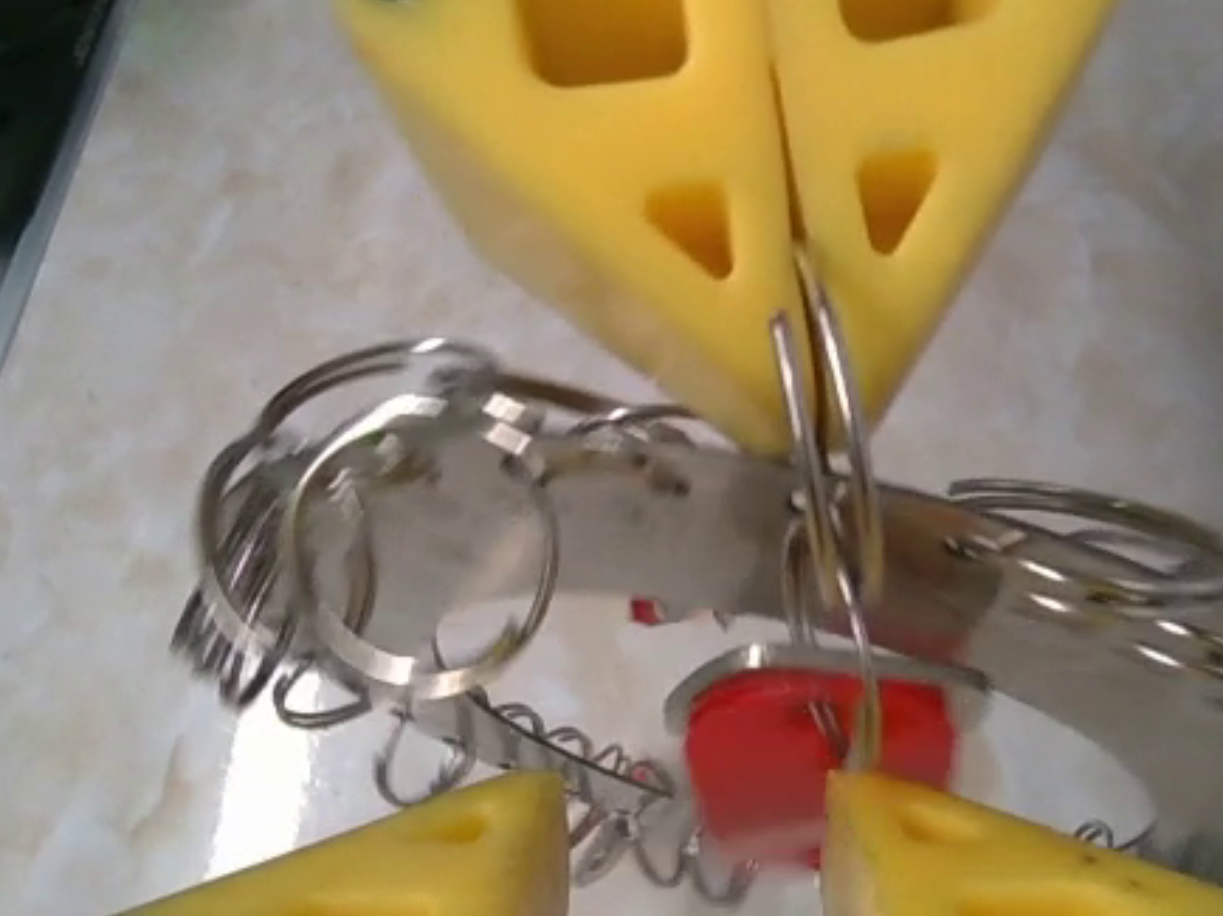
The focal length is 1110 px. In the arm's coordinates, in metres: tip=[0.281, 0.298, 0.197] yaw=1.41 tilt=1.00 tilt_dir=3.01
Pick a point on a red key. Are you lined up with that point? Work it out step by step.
Red key: at (762, 762)
Going straight down, the gripper lands at: (701, 844)
Offset right in the image ≈ 0.006 m
Offset up in the image ≈ 0.005 m
Image right, in the arm's axes = (cos(yaw), sin(yaw)) = (cos(1.41), sin(1.41)) = (0.160, 0.987)
Image up, in the arm's axes = (-sin(yaw), cos(yaw)) = (-0.987, 0.160)
Move = offset right · image right + offset up · image up = 0.006 · (0.160, 0.987) + 0.005 · (-0.987, 0.160) = (-0.004, 0.007) m
New position = tip + move = (0.281, 0.298) + (-0.004, 0.007) = (0.277, 0.305) m
Length of the move = √((-0.004)² + 0.007²) = 0.008 m
Lined up (within 0.02 m)? 0.008 < 0.02, so yes
